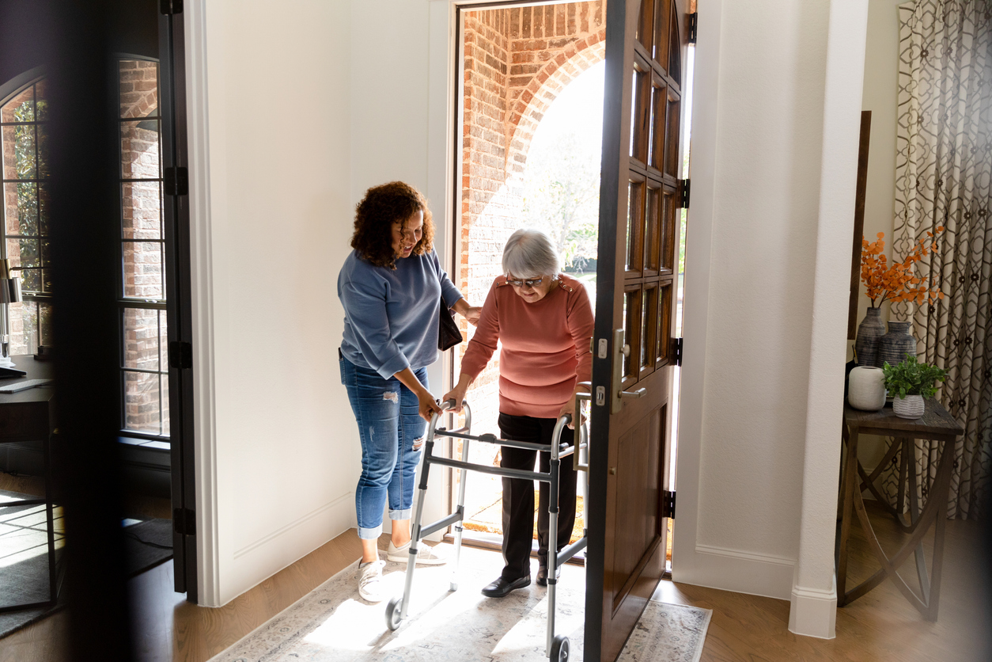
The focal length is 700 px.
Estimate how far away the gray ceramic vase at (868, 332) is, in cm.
299.0
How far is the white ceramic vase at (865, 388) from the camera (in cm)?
269.3
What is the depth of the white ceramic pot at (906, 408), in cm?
261.7
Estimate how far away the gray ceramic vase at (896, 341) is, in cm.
289.5
